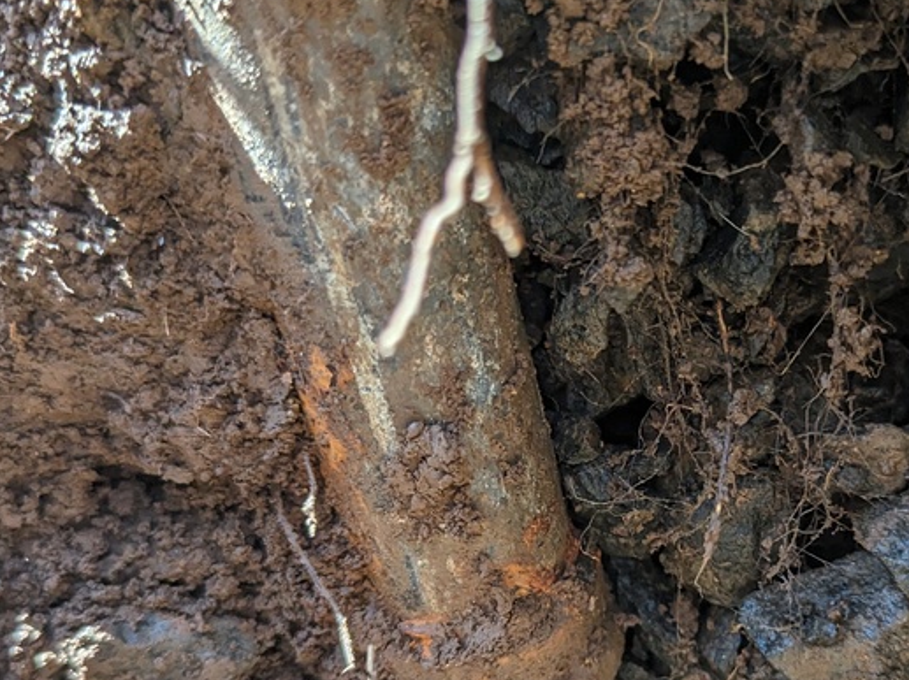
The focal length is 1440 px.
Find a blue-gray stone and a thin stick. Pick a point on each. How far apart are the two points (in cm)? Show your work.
Blue-gray stone: at (846, 633), depth ≈ 45.7 cm
Thin stick: at (320, 593), depth ≈ 45.6 cm
Difference in the image plane ≈ 16.7 cm
Depth difference = 45.7 − 45.6 = 0.1 cm
Distance = √(difference in the image plane² + depth difference²) = √(16.7² + 0.1²) = 16.7 cm
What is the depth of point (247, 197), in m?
0.39
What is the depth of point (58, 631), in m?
0.44
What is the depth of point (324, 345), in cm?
40.3
